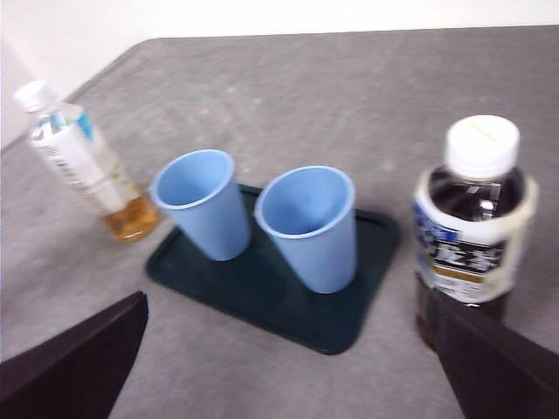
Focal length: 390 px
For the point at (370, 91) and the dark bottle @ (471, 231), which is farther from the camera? The farther one is the point at (370, 91).
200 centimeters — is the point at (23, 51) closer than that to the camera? Yes
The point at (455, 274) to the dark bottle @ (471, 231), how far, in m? About 0.040 meters apart.
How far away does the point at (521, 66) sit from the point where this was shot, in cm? It's 55.2 centimeters away.
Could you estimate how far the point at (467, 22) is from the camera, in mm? Somewhere near 648 millimeters.
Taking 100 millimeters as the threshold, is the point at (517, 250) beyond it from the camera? Yes
